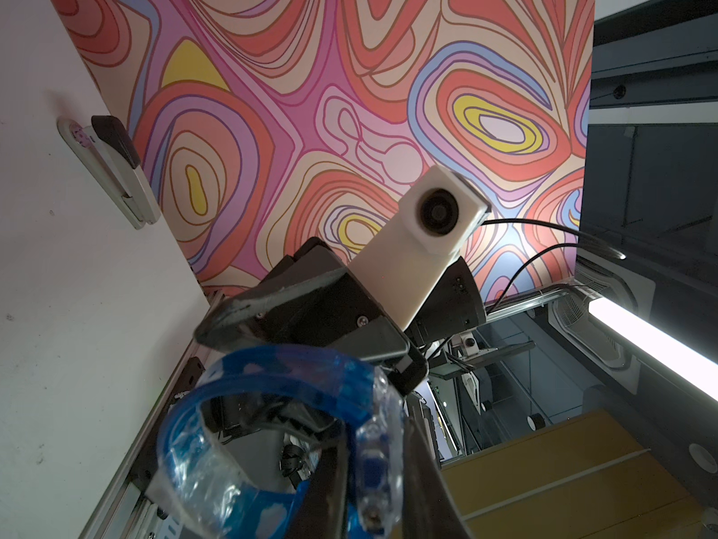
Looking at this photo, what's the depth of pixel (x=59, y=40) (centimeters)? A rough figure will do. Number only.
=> 44
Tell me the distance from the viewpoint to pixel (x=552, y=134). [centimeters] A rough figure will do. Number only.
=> 67
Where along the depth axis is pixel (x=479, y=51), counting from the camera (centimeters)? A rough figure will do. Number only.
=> 59
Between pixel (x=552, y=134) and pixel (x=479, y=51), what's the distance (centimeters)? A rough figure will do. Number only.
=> 25
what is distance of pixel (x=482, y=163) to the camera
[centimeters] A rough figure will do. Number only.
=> 68
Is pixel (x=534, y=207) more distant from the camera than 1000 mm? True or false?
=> False
